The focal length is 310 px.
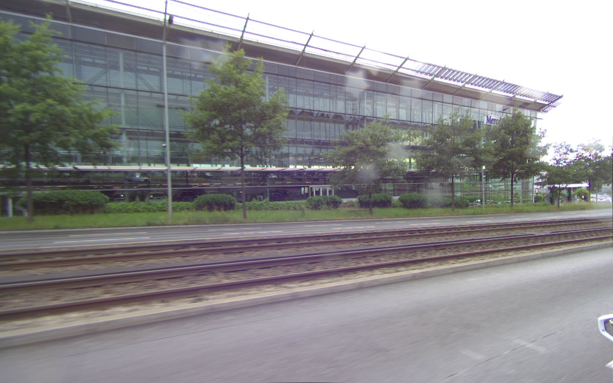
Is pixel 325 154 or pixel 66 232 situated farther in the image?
pixel 325 154

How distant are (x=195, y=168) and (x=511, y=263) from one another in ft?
105

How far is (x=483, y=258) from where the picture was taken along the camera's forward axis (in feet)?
22.8

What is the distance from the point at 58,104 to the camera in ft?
49.6

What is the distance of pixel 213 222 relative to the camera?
2046 cm

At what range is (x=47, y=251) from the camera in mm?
7922

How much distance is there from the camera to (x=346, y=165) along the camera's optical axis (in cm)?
3074

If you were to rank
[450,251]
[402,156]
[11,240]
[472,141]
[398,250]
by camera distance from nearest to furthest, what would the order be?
1. [450,251]
2. [398,250]
3. [11,240]
4. [402,156]
5. [472,141]

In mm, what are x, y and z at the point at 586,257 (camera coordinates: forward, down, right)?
(7669, 1499, 6784)

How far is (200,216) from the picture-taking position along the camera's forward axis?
20.8m

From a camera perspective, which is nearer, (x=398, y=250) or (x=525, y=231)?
(x=398, y=250)

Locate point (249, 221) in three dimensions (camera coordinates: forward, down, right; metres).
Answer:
(21.71, 1.83, -4.09)

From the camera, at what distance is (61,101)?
17.9 m

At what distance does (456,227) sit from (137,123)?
97.8ft

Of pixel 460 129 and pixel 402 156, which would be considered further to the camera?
pixel 460 129

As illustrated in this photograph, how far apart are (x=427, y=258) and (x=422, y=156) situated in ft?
95.3

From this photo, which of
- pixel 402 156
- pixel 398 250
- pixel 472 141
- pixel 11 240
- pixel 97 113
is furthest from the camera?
pixel 472 141

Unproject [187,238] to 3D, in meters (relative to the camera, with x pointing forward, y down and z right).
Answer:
(10.46, 1.42, -4.05)

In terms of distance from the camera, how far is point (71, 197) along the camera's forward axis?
73.9ft

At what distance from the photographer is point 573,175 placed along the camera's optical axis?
44413 mm

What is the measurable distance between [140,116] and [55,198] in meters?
12.4

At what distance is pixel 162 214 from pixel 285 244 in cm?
1419

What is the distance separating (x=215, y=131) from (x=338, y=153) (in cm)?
1173
